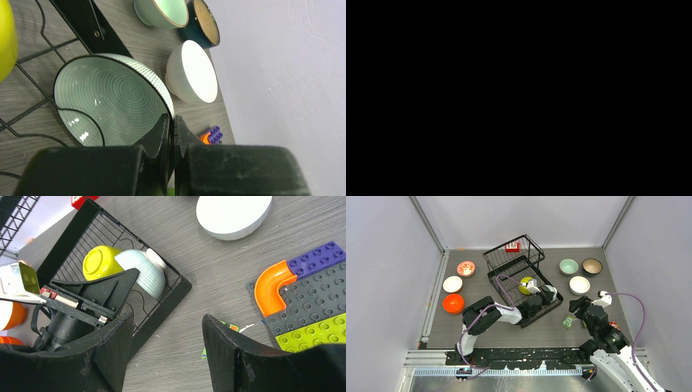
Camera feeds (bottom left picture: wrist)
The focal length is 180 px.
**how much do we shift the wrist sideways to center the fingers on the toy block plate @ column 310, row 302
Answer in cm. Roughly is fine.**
Maybe 19 cm right.

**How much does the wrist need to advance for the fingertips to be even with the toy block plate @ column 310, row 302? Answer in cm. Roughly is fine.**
It's 6 cm.

